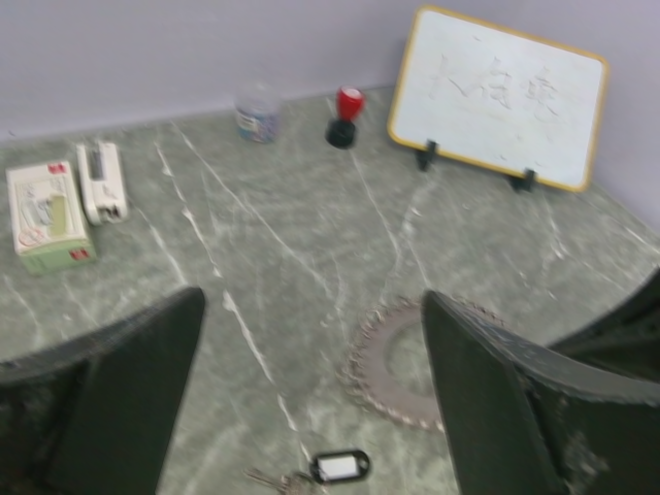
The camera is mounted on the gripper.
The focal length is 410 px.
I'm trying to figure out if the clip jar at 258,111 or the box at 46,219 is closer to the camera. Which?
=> The nearer one is the box.
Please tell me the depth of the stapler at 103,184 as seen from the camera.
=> Looks like 40.6 centimeters.
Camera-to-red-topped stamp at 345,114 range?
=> I'd say 53.0 centimeters.
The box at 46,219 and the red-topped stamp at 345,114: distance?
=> Best guess: 35.7 centimeters.
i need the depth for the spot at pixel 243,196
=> Somewhere near 47.2 centimeters.
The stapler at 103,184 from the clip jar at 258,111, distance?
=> The distance is about 20.3 centimeters.
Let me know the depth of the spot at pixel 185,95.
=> Approximately 54.4 centimeters.
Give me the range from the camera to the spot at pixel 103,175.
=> Its depth is about 41.6 centimeters.
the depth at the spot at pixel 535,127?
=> I'd say 57.5 centimeters.
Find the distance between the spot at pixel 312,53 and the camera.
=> That's 60.1 centimeters.
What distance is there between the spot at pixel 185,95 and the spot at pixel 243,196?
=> roughly 19.0 centimeters
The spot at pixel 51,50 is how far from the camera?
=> The spot at pixel 51,50 sits about 42.8 centimeters away.
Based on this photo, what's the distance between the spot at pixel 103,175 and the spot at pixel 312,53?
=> It's about 35.4 centimeters.
